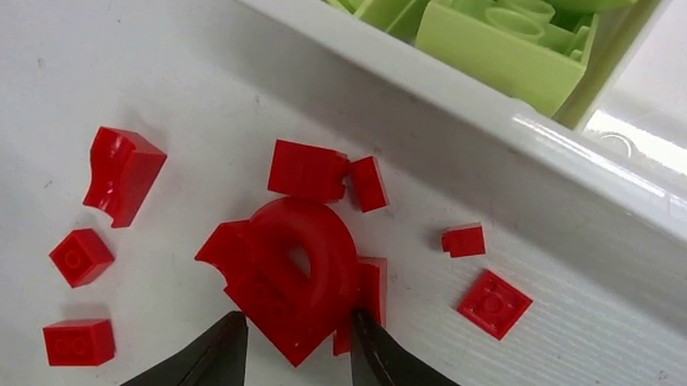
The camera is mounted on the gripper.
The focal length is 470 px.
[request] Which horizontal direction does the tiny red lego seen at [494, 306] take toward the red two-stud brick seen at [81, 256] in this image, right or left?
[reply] left
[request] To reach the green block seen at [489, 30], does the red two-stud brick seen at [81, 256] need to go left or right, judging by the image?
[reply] right
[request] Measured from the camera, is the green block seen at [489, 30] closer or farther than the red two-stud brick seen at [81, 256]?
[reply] closer
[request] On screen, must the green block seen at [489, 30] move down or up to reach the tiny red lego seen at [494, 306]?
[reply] down
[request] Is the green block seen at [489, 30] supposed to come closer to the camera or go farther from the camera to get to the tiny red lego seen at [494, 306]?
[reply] farther
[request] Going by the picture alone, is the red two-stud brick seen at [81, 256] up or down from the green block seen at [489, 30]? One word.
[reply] down
